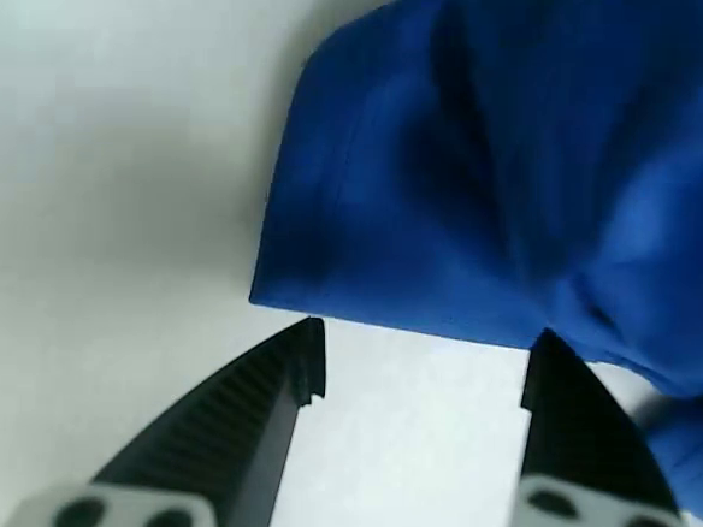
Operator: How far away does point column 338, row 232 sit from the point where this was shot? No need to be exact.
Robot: Roughly 6 inches.
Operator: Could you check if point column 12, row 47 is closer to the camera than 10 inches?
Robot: Yes.
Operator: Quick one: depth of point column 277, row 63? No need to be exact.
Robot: About 5 inches from the camera.
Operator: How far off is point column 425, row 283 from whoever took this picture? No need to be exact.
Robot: Its depth is about 6 inches.
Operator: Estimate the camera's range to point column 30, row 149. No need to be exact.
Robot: 5 inches, roughly.
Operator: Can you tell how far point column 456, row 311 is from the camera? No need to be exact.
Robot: Looks like 6 inches.
